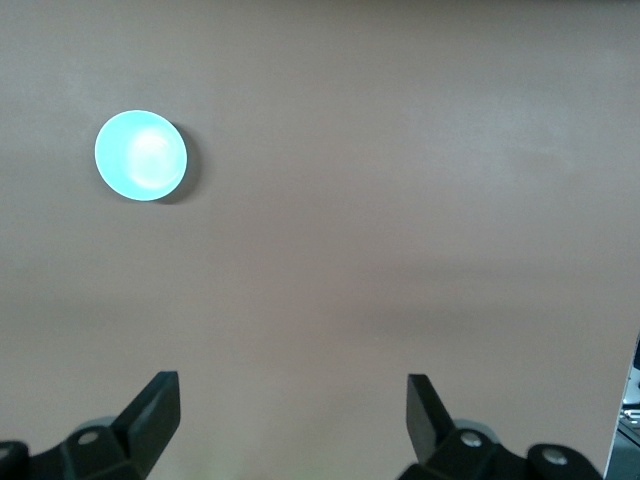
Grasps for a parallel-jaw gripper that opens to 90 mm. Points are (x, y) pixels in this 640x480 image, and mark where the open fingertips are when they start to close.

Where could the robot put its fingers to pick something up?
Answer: [[148, 172], [148, 212]]

